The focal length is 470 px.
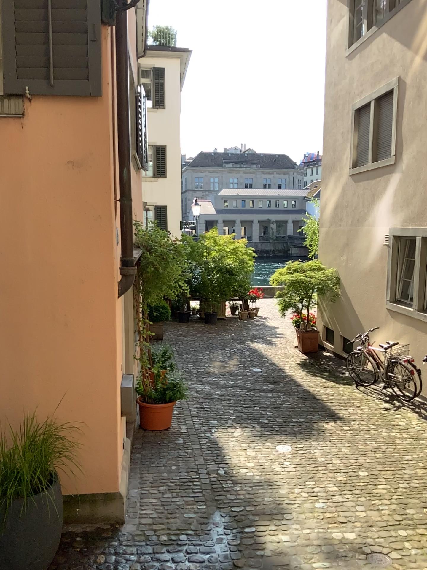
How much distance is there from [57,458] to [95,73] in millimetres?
3124

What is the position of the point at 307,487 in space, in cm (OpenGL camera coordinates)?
(91, -202, -466)

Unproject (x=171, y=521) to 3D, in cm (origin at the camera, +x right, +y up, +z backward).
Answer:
(-38, -206, -410)

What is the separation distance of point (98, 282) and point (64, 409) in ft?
3.62

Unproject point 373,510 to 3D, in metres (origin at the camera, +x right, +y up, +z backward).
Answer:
(1.46, -2.07, -4.32)

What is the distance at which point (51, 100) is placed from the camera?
3666 mm

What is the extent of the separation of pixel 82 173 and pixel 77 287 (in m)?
0.91

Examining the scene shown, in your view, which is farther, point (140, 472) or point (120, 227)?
point (140, 472)

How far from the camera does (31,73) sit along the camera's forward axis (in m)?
3.60

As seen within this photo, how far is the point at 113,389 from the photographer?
4.04m

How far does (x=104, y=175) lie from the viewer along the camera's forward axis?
3754mm

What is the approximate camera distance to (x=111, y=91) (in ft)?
12.3

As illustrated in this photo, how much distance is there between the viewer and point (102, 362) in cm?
394

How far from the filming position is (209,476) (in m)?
4.86

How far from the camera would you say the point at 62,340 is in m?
3.88

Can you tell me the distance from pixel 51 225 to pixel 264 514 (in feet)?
10.2

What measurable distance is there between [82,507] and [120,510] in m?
0.32

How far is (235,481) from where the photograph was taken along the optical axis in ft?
15.7

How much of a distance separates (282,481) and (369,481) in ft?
2.92
